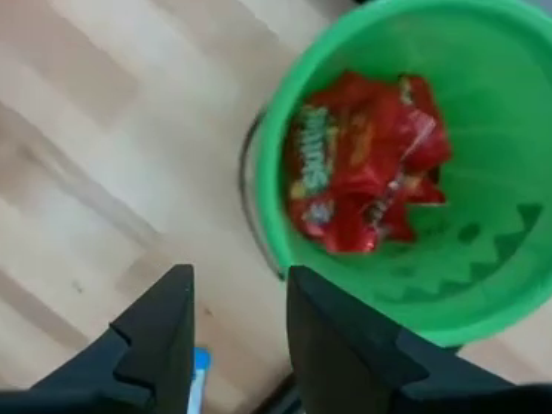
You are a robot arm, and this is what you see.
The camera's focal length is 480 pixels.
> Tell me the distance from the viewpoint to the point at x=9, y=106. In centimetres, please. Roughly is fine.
It's about 32 centimetres away.
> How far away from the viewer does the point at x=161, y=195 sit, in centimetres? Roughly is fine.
The point at x=161, y=195 sits about 35 centimetres away.
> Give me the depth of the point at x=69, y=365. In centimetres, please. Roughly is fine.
It's roughly 6 centimetres from the lens.
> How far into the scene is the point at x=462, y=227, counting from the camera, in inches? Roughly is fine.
Its depth is about 12 inches.
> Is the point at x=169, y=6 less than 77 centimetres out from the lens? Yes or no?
Yes
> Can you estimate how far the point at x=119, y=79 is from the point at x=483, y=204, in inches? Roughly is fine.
My estimate is 10 inches.
